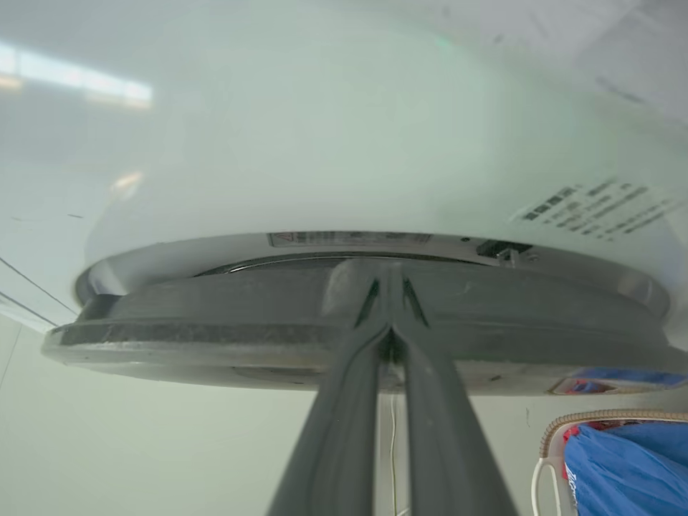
Which one is closer to the lens, the surface at (466, 211) or the surface at (259, 123), in this image? Use a full sentence. Answer: Between the surface at (259, 123) and the surface at (466, 211), the nearer to the camera turns out to be the surface at (259, 123).
How far is the surface at (469, 190) from me, looking through this camera? In inches, please. Use a full sentence. Answer: The distance from the camera to the surface at (469, 190) is 4.6 inches.
Find which of the surface at (556, 456) and the surface at (189, 26) lies farther from the camera. Use a full sentence. Answer: In terms of distance to the camera, between the surface at (556, 456) and the surface at (189, 26) the larger belongs to the surface at (556, 456).
What's the distance to the surface at (3, 195) from the camera position? In inches, please. Use a full sentence. Answer: The depth of the surface at (3, 195) is 5.3 inches.
Is the surface at (339, 58) less than 1 inch away from where the picture was taken? Answer: No.
Using depth, how far is the surface at (556, 456) from the surface at (259, 123)? In inches, please. Use a full sentence. Answer: Taking depth into account, the surface at (556, 456) and the surface at (259, 123) are 24.0 inches apart.
